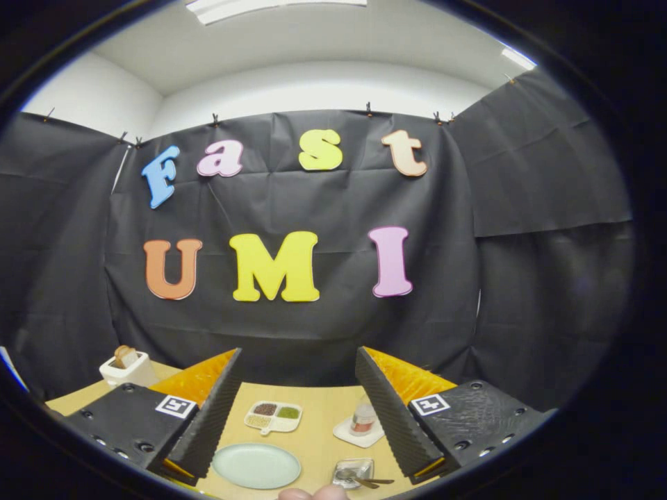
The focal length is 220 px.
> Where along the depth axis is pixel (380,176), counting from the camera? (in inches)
around 38 in
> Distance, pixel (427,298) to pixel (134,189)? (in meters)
around 1.55 m
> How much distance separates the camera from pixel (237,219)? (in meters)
around 0.84 m
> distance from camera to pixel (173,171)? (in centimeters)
around 80 cm
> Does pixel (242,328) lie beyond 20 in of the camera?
yes
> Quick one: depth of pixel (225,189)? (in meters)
around 0.84 m
